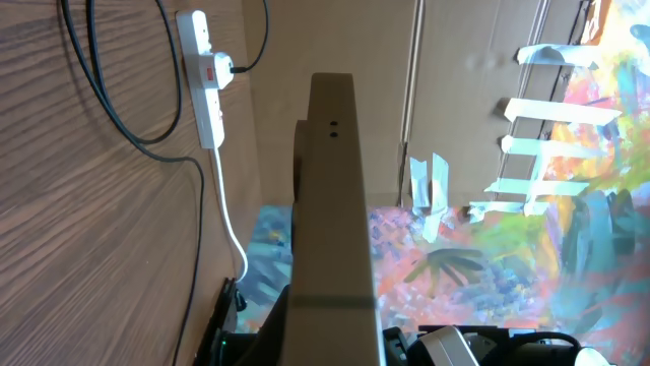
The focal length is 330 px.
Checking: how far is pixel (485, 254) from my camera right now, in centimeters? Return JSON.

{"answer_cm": 121.6}

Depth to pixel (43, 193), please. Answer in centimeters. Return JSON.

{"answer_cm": 24.2}

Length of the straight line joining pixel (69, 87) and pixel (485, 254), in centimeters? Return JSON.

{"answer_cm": 128.8}

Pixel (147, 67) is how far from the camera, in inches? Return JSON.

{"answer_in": 15.1}

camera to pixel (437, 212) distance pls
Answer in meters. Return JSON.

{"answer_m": 1.123}

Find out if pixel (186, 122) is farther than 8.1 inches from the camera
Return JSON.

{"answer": true}

